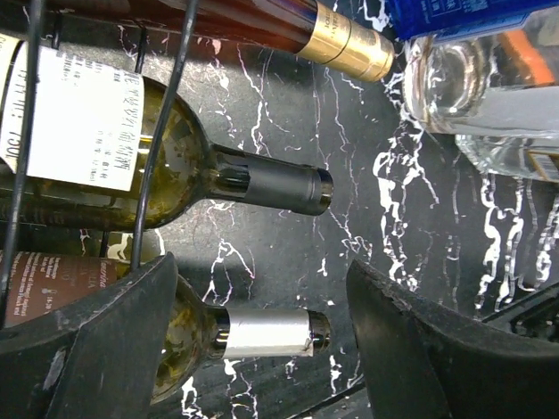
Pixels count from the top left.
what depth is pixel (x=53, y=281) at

About 6.3 in

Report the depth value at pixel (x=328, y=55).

About 8.7 in

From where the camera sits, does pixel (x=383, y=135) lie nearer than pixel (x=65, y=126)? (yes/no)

No

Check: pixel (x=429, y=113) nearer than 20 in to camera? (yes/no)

Yes

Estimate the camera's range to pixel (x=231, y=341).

About 8.2 in

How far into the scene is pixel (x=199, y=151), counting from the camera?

About 7.1 in

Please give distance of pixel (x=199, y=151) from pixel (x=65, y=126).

About 2.4 in

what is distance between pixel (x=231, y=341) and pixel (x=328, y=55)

About 6.6 in

